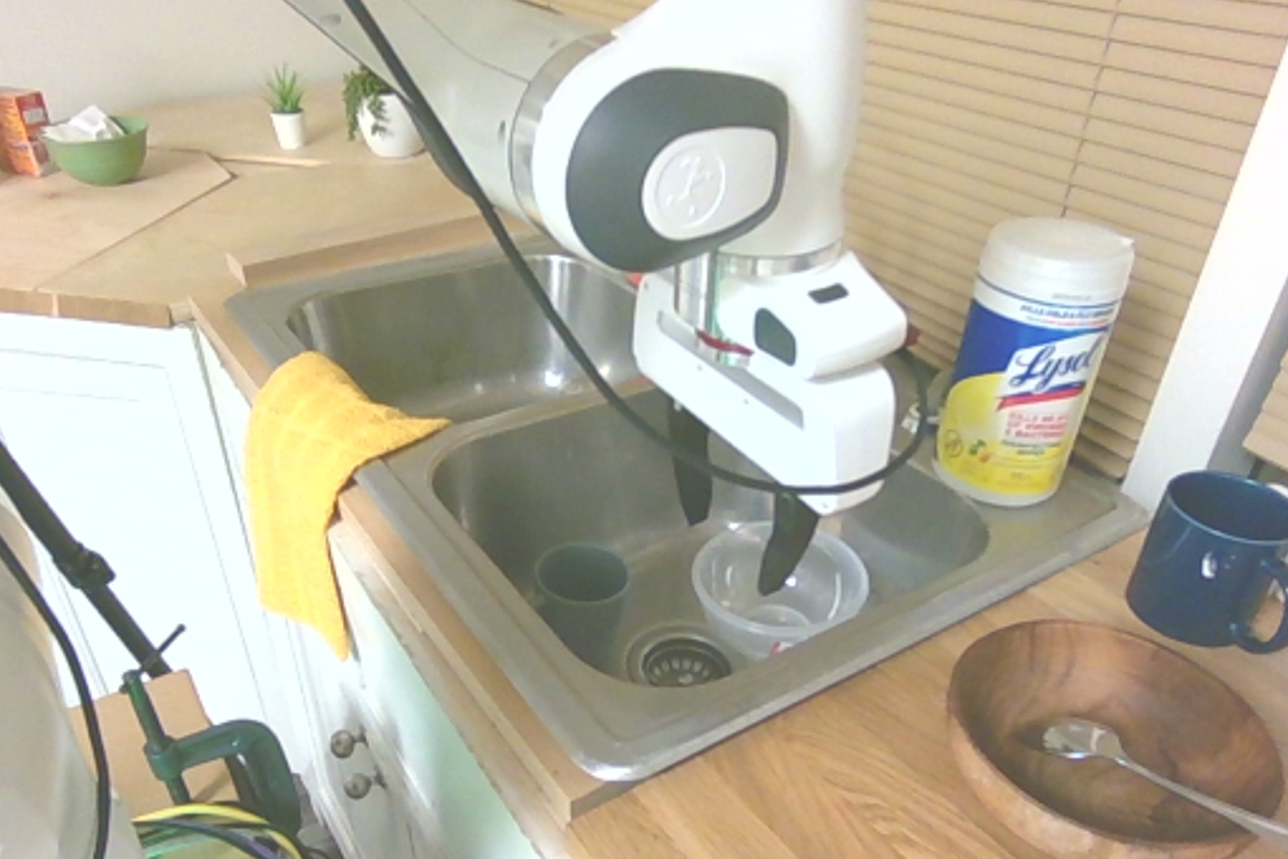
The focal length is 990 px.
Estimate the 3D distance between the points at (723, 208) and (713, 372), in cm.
15.2
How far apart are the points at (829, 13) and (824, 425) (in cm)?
18.1
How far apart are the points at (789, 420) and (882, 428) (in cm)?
4.8
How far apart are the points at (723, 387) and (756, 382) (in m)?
0.029
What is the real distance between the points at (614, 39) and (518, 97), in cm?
4.8
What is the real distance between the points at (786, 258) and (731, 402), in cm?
10.0
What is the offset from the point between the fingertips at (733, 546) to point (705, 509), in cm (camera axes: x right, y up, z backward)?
-1.5, 2.6, -2.6
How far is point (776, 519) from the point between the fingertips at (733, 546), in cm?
7.8
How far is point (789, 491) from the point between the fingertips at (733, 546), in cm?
10.2
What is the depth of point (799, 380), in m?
0.489
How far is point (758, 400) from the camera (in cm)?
54.0
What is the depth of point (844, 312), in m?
0.481
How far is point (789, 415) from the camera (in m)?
0.521
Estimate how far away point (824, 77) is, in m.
0.438
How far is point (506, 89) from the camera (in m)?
0.438
